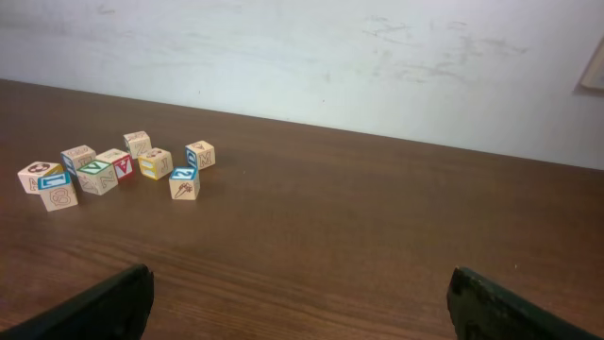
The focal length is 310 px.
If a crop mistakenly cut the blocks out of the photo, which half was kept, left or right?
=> right
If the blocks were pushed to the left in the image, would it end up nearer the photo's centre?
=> no
